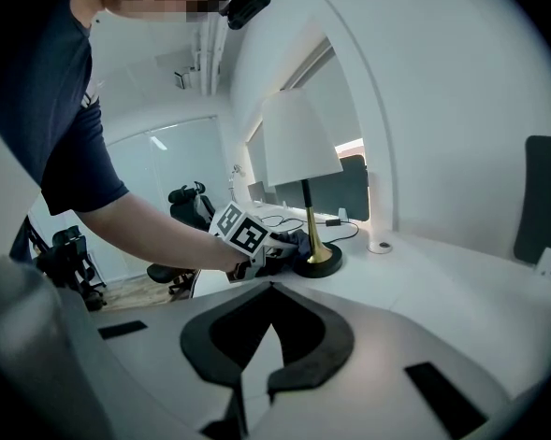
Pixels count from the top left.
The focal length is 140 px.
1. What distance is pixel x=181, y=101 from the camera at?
1.69 m
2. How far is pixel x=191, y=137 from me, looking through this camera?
1.89 m
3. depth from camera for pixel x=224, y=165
2.18 m
